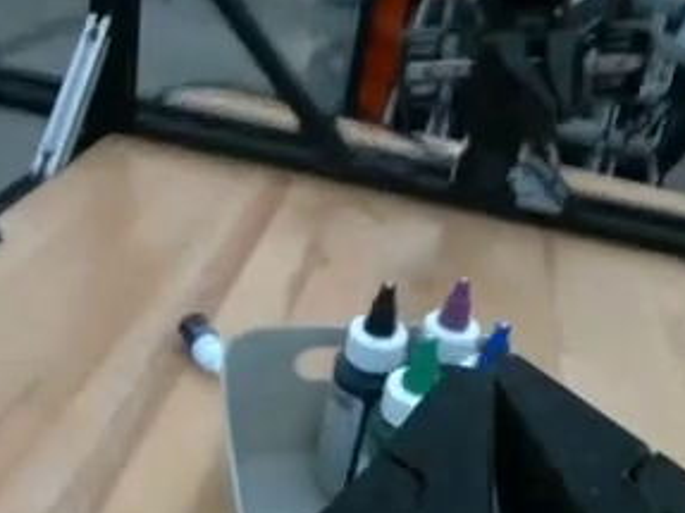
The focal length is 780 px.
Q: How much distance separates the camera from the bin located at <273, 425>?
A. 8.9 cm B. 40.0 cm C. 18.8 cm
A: B.
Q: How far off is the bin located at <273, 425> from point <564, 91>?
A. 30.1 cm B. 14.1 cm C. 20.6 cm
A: A.
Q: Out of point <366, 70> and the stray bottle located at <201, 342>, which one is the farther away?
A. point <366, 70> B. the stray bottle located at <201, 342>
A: A.
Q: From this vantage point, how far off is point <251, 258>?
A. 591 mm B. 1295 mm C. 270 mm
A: A.
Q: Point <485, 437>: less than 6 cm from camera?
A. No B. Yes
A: A.
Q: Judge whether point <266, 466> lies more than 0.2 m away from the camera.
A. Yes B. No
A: A.
